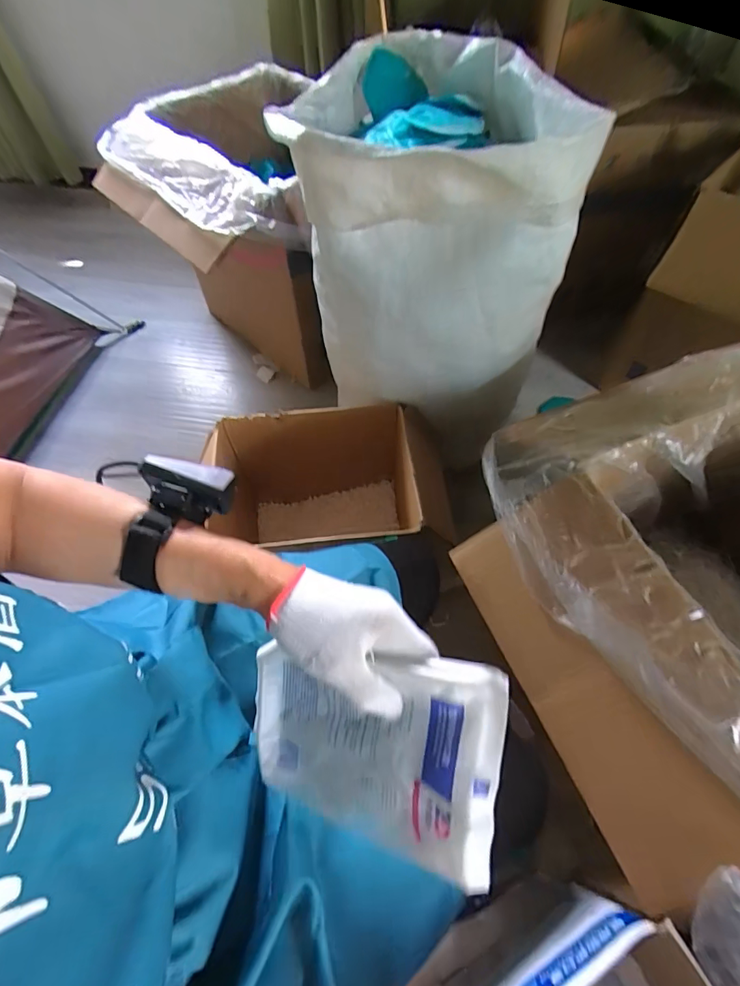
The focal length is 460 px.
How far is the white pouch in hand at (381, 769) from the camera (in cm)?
32.7
